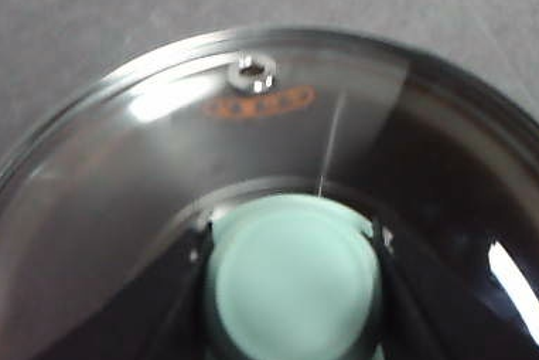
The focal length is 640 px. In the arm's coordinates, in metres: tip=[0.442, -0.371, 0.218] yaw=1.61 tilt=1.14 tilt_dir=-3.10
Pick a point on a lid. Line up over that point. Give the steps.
Lid: pixel (217, 121)
Spot straight below the gripper: (297, 240)
Offset right in the image ≈ -0.024 m
Offset up in the image ≈ 0.064 m
Image right, in the arm's axes = (cos(yaw), sin(yaw)) = (cos(1.61), sin(1.61)) = (-0.039, 0.999)
Image up, in the arm's axes = (-sin(yaw), cos(yaw)) = (-0.999, -0.039)
Move = offset right × image right + offset up × image up = -0.024 × (-0.039, 0.999) + 0.064 × (-0.999, -0.039) = (-0.063, -0.026) m
New position = tip + move = (0.442, -0.371) + (-0.063, -0.026) = (0.379, -0.397) m
Length of the move = √((-0.063)² + (-0.026)²) = 0.068 m
Lined up before the move (within 0.02 m)? 0.068 ≥ 0.02, so no
